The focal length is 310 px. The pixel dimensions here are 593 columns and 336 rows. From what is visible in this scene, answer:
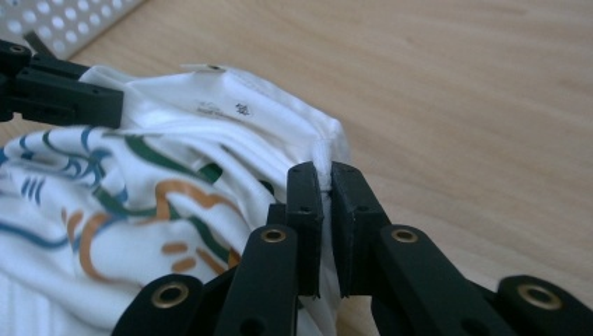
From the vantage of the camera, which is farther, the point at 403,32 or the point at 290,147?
the point at 403,32

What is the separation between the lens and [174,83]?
158 millimetres

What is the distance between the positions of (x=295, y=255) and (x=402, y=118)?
136mm

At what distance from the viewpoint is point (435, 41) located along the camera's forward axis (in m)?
0.200

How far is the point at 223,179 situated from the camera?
0.136m

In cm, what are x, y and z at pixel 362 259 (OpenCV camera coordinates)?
(1.7, 2.3, 7.7)

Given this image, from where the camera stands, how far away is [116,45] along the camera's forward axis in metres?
0.290

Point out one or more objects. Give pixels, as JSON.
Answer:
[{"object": "small label", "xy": [210, 67]}]

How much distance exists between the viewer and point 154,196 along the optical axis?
13.2cm

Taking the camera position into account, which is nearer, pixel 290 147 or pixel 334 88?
pixel 290 147

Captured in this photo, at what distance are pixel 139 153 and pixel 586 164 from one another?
206 mm

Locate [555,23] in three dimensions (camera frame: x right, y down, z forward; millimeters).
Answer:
(160, -89, 186)

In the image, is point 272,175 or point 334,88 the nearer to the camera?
point 272,175

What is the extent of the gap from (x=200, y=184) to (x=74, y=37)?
0.887 feet

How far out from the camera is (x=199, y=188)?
12.9cm

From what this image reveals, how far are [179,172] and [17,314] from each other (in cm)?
8.1

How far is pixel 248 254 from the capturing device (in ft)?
0.207

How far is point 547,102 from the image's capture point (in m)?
0.159
